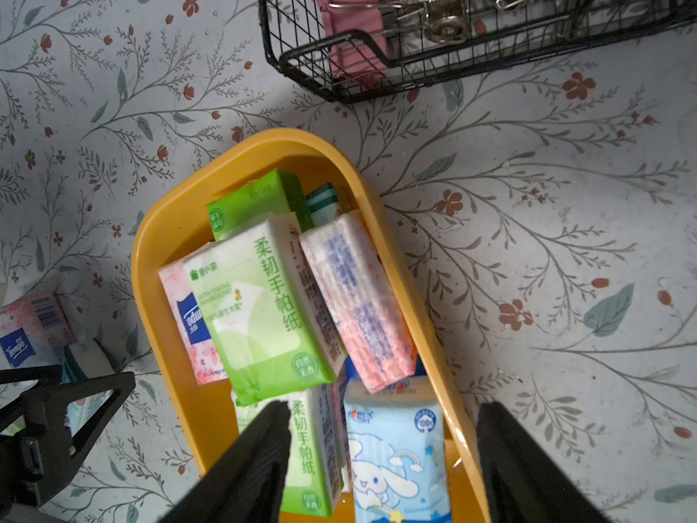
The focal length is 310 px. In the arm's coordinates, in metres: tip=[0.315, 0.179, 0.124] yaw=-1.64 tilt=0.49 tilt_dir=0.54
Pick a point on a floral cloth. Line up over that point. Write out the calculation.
Floral cloth: at (611, 191)
Where the gripper would land: (421, 350)
Gap right in the picture: about 0.095 m
Gap up in the picture: about 0.072 m
Picture right, in the arm's axes = (cos(yaw), sin(yaw)) = (cos(-1.64), sin(-1.64)) = (-0.069, -0.998)
Picture up, in the arm's axes = (-sin(yaw), cos(yaw)) = (0.998, -0.069)
Move = gap right * picture right + gap up * picture up = 0.095 * (-0.069, -0.998) + 0.072 * (0.998, -0.069) = (0.065, -0.100) m
New position = tip + move = (0.315, 0.179) + (0.065, -0.100) = (0.380, 0.079) m
Length of the move = sqrt(0.065^2 + (-0.100)^2) = 0.119 m
Lined up already (within 0.02 m)? 0.119 >= 0.02, so no
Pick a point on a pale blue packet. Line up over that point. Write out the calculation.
Pale blue packet: at (396, 417)
Where the gripper would land: (421, 350)
Gap right in the picture: about -0.013 m
Gap up in the picture: about -0.037 m
Picture right, in the arm's axes = (cos(yaw), sin(yaw)) = (cos(-1.64), sin(-1.64)) = (-0.069, -0.998)
Picture up, in the arm's axes = (-sin(yaw), cos(yaw)) = (0.998, -0.069)
Move = gap right * picture right + gap up * picture up = -0.013 * (-0.069, -0.998) + (-0.037) * (0.998, -0.069) = (-0.036, 0.016) m
New position = tip + move = (0.315, 0.179) + (-0.036, 0.016) = (0.279, 0.195) m
Length of the move = sqrt((-0.036)^2 + 0.016^2) = 0.039 m
Lined up already (within 0.02 m)? 0.039 >= 0.02, so no
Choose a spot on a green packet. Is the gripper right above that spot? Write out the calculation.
Green packet: at (254, 287)
Where the gripper would land: (421, 350)
Gap right in the picture: about -0.085 m
Gap up in the picture: about 0.023 m
Picture right, in the arm's axes = (cos(yaw), sin(yaw)) = (cos(-1.64), sin(-1.64)) = (-0.069, -0.998)
Picture up, in the arm's axes = (-sin(yaw), cos(yaw)) = (0.998, -0.069)
Move = gap right * picture right + gap up * picture up = -0.085 * (-0.069, -0.998) + 0.023 * (0.998, -0.069) = (0.029, 0.083) m
New position = tip + move = (0.315, 0.179) + (0.029, 0.083) = (0.344, 0.262) m
Length of the move = sqrt(0.029^2 + 0.083^2) = 0.088 m
Lined up (within 0.02 m)? 0.088 >= 0.02, so no
